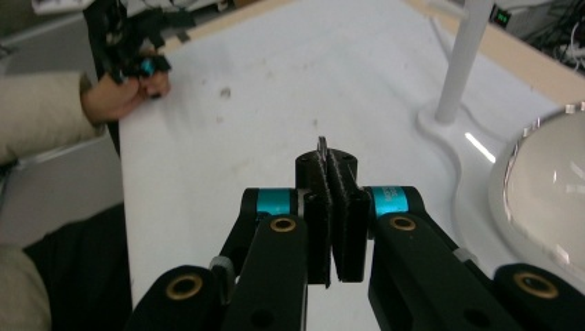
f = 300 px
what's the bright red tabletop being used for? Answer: the tabletop is actually white or pale grey, not red.
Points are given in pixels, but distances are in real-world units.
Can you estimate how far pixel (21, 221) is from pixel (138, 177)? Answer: ~1386 millimetres
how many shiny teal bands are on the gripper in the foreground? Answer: there are two teal bands, one on each side.
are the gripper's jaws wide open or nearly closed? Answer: the jaws are nearly closed, with just a narrow gap between them.
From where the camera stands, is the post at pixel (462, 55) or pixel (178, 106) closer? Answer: the post at pixel (462, 55)
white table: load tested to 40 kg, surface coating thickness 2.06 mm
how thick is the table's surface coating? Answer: 2.06 mm
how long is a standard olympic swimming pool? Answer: 50 metres
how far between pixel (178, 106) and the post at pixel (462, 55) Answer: ~372 millimetres
